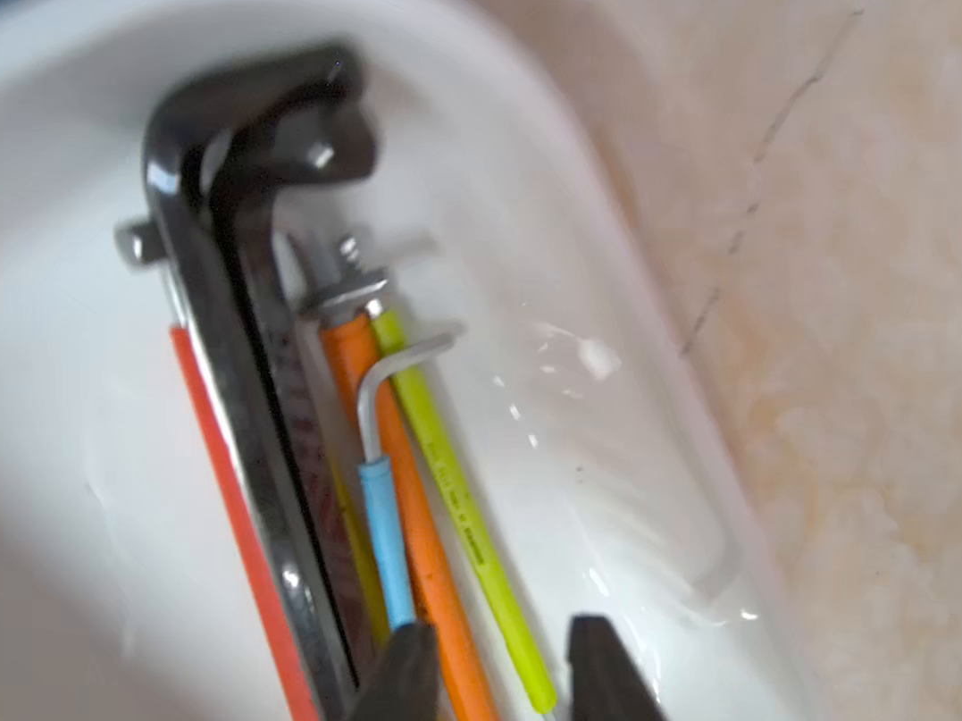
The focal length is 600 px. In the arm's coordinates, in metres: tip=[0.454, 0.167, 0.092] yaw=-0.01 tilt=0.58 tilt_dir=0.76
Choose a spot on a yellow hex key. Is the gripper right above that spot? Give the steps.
Yellow hex key: pixel (427, 426)
Where the gripper would land: (398, 535)
Gap right in the picture ~ 0.009 m
Gap up in the picture ~ 0.023 m
Picture right, in the arm's axes = (cos(yaw), sin(yaw)) = (cos(-0.01), sin(-0.01)) = (1.000, -0.010)
Picture up, in the arm's axes = (-sin(yaw), cos(yaw)) = (0.010, 1.000)
Move = gap right * picture right + gap up * picture up = 0.009 * (1.000, -0.010) + 0.023 * (0.010, 1.000) = (0.009, 0.023) m
New position = tip + move = (0.454, 0.167) + (0.009, 0.023) = (0.463, 0.190) m
Length of the move = sqrt(0.009**2 + 0.023**2) = 0.025 m
Lined up (within 0.02 m)? 0.025 >= 0.02, so no
